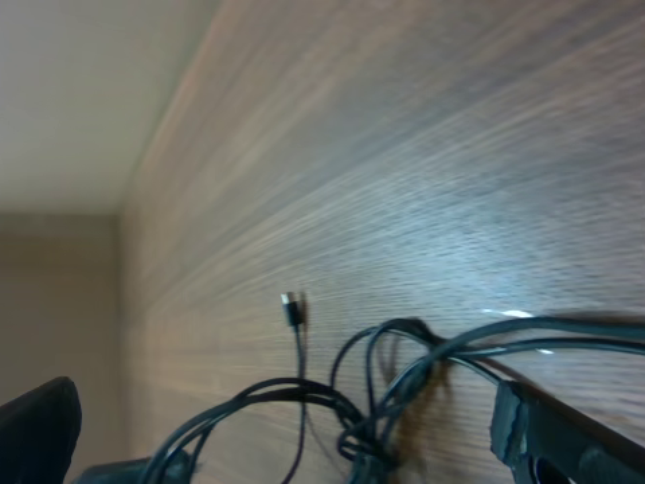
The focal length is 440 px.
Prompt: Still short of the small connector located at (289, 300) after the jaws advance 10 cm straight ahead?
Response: Yes

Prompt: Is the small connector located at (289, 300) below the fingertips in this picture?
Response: No.

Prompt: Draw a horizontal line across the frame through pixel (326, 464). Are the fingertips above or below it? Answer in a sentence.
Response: In the frame, the fingertips are above pixel (326, 464).

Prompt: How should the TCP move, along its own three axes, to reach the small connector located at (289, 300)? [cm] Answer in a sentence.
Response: Move 0.3 cm to the left, 9.7 cm down and 19.4 cm forward.

